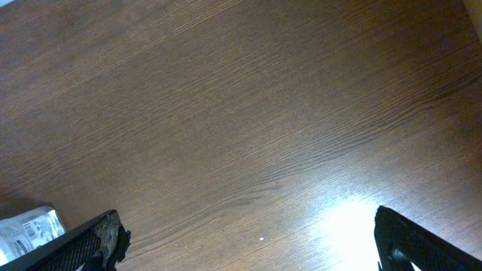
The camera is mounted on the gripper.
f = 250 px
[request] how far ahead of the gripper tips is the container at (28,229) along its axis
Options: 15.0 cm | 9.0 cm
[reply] 15.0 cm
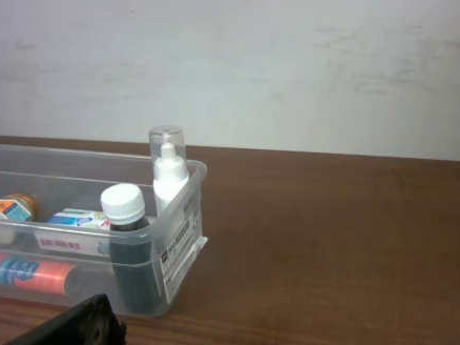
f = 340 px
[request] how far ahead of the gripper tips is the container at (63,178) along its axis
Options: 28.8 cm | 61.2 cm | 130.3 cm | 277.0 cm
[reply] 28.8 cm
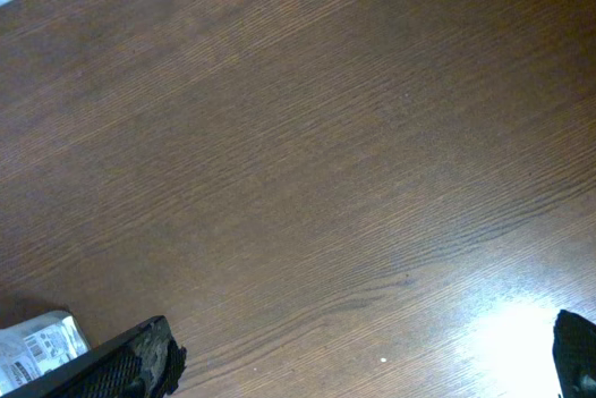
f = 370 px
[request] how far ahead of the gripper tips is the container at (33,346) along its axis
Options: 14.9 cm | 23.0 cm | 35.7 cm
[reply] 14.9 cm
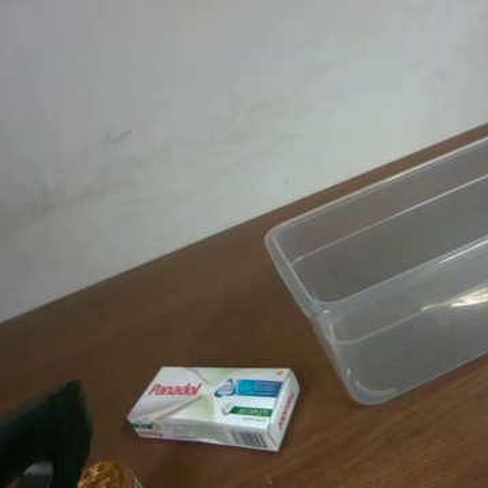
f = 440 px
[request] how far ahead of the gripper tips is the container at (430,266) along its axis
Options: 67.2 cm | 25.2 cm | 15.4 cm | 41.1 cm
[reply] 15.4 cm
